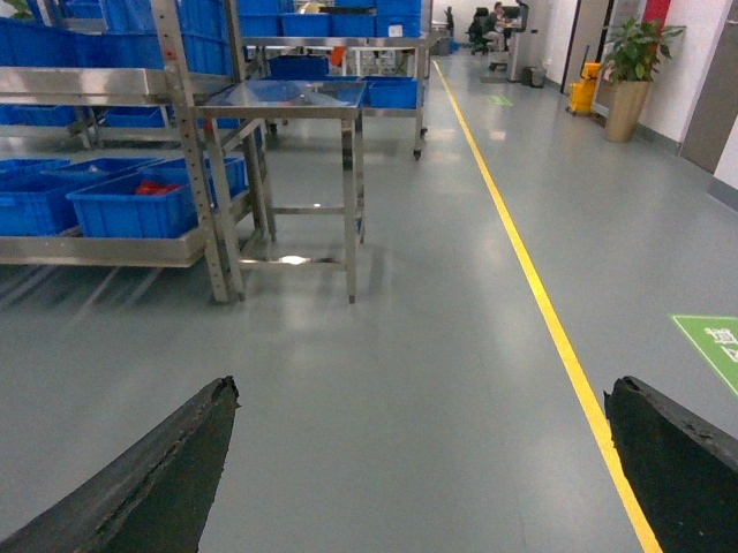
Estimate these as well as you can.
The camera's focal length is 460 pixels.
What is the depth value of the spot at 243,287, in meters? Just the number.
1.94

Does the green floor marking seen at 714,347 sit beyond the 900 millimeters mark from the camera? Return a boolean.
true

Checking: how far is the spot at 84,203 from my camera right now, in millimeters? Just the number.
1604

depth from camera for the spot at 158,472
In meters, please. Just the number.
0.07

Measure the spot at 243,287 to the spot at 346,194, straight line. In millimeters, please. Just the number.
615

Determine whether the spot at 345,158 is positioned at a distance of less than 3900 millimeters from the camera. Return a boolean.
true

